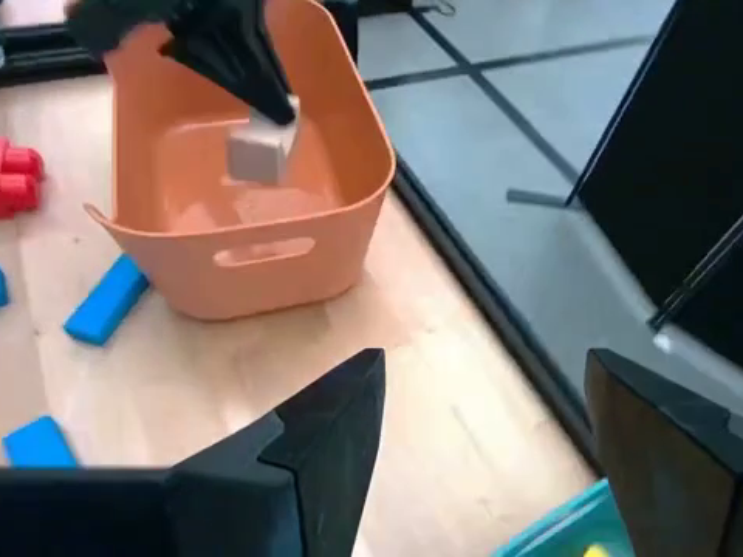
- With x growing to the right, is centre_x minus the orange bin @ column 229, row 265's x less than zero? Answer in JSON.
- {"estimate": "no"}
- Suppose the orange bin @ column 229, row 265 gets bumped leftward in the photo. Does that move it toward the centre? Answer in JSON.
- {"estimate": "no"}
